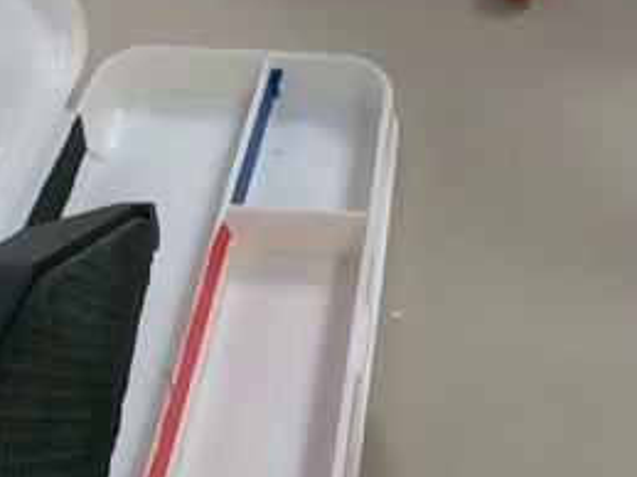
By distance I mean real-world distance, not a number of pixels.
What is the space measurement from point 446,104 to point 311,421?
0.12 meters

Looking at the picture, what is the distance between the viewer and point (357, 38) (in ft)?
1.02

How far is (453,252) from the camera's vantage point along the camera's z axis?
248mm

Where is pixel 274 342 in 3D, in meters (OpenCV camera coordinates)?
(-0.010, 0.023, 0.224)

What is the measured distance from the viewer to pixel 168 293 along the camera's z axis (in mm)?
238

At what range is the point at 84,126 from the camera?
0.891 ft

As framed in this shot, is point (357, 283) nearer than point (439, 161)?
Yes

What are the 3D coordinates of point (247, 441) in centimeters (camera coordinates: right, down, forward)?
(-1.4, 4.2, 20.8)

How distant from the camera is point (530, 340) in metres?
0.23

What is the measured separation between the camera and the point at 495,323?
23.1 cm

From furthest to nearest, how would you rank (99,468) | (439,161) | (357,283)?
(439,161) > (357,283) > (99,468)

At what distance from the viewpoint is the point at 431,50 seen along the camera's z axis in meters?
0.30

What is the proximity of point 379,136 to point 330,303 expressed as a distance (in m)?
0.05

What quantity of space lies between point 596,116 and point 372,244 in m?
0.10

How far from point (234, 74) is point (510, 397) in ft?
0.42

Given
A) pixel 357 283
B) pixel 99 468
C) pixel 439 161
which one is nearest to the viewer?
pixel 99 468

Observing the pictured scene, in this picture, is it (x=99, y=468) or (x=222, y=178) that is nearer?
(x=99, y=468)

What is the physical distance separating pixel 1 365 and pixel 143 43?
25.6 centimetres

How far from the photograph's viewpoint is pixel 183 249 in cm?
24.8

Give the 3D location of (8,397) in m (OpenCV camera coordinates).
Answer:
(-0.021, 0.011, 0.071)

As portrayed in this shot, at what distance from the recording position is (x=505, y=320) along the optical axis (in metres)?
0.23

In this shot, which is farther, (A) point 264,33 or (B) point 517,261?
(A) point 264,33

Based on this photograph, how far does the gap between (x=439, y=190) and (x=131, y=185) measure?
0.269 feet
